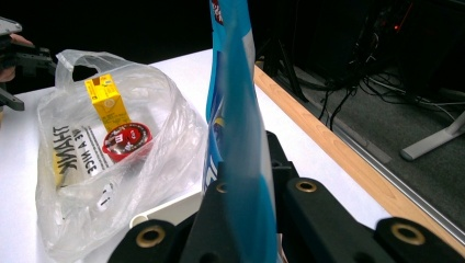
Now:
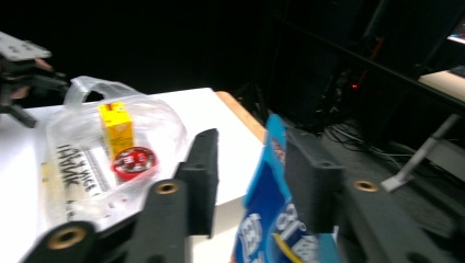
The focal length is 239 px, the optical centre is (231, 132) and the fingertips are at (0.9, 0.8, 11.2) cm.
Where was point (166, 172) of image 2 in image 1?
[157, 149]
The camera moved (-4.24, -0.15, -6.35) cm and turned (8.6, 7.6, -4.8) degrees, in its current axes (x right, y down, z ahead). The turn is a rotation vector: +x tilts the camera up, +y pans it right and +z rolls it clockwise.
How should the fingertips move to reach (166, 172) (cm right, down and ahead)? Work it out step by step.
Same point in image 1: (157, 149)
Lens distortion: small
Corrected for the turn = (157, 149) rotated by (-8.6, -7.6, 4.8) degrees = (116, 179)
Shift in x = 116 - 166 = -50 px
Pixels from centre = 116 - 231 = -115 px
Depth = (focal length * move right - pixels from centre * move ahead) / shift = (239 * (-4.24) - (-115) * (-6.35)) / (-50) = (-1013.36 - 730.25) / (-50) = -1743.61 / (-50) = 34.9 cm
Right of the camera ~ -9.6 cm
Down from the camera ~ 5.9 cm
From the fingertips = (right, down, depth) - fingertips = (-9.6, 5.9, 34.9) - (0.9, 0.8, 11.2) = (-10.5, 5.1, 23.7) cm
Would closing now pinch that exact spot? no
